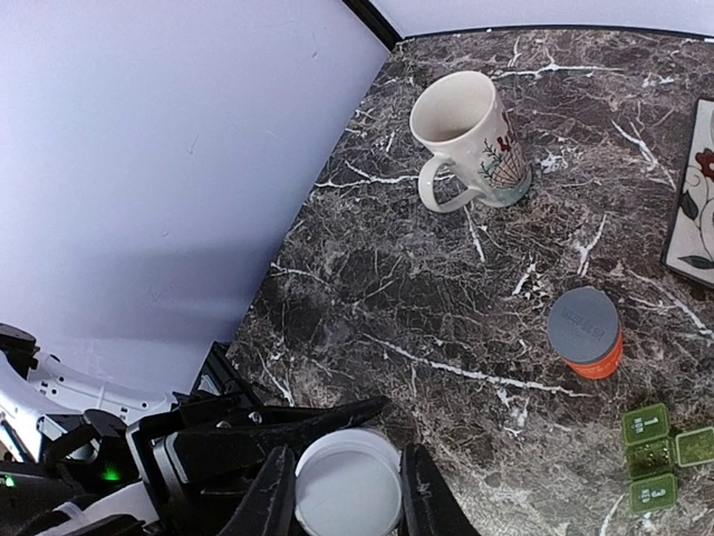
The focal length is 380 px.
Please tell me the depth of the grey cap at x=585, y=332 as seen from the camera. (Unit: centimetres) approximately 21.6 cm
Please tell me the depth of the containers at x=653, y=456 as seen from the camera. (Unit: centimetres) approximately 21.4 cm
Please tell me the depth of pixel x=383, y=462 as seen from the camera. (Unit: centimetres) approximately 8.7 cm
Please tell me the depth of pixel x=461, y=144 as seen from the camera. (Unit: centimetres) approximately 31.3 cm
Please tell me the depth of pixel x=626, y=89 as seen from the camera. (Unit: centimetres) approximately 33.7 cm
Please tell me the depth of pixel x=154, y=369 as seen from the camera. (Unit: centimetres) approximately 63.4 cm
